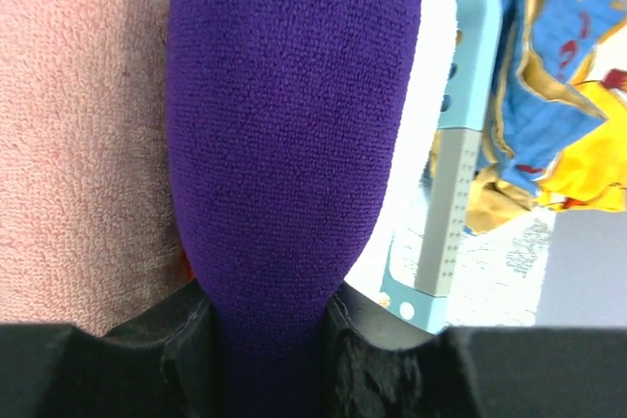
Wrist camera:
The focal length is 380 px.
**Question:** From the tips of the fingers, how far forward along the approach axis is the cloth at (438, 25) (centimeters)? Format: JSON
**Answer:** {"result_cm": 6.7}

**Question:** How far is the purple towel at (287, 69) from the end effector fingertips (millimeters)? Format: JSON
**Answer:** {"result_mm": 87}

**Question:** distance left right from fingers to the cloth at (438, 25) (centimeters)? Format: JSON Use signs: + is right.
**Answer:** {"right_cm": 6.5}

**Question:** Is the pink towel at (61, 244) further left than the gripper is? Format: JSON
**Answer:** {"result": true}

